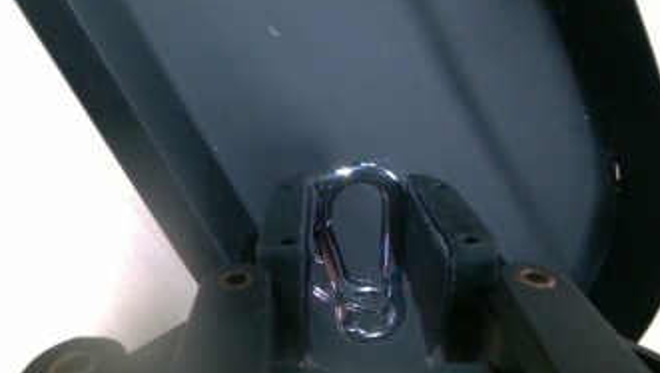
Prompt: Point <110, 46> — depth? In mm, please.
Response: 146 millimetres

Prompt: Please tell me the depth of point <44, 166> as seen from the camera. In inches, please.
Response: 6.0 inches

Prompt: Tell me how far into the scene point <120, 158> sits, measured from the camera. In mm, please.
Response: 130 millimetres

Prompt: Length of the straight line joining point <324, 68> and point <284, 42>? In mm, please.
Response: 16 millimetres

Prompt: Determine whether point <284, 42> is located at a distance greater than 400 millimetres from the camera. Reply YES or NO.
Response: NO

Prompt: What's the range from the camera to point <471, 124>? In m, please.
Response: 0.161 metres

